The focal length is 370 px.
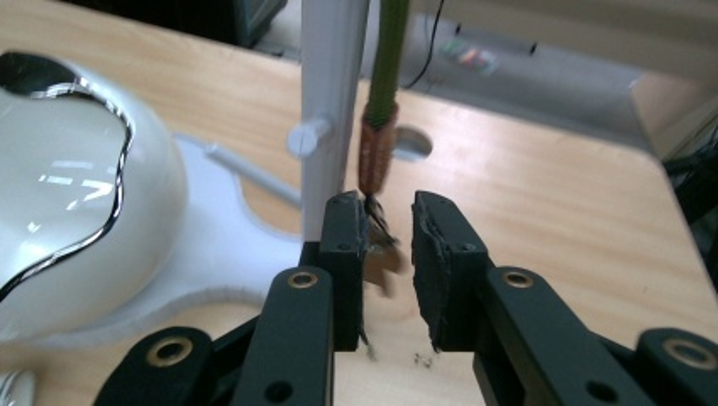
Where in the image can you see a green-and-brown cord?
(378, 142)

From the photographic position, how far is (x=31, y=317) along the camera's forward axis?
144mm

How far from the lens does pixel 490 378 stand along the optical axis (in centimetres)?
7.0

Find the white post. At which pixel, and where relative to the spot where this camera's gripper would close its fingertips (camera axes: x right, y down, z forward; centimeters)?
(334, 102), offset (-1.7, -4.0, 1.1)

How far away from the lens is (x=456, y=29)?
6.608 ft

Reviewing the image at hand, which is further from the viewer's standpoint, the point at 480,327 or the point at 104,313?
the point at 104,313

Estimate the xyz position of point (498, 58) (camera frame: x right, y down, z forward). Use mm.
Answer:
(710, -730, 1852)

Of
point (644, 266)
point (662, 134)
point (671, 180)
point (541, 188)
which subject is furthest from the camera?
point (662, 134)

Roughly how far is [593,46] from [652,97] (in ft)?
2.003

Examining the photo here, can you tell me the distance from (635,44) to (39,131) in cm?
154.4

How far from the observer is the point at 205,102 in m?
0.351

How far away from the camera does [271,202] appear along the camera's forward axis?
27.9 centimetres

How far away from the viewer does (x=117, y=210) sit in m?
0.148

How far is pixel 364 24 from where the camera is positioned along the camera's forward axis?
0.110m

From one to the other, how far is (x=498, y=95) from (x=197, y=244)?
64.78 inches

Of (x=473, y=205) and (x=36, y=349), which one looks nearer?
(x=36, y=349)

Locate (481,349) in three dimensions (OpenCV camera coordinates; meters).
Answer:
(0.026, 0.031, 0.077)

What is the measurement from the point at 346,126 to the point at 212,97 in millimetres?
280

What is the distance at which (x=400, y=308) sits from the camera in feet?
0.772
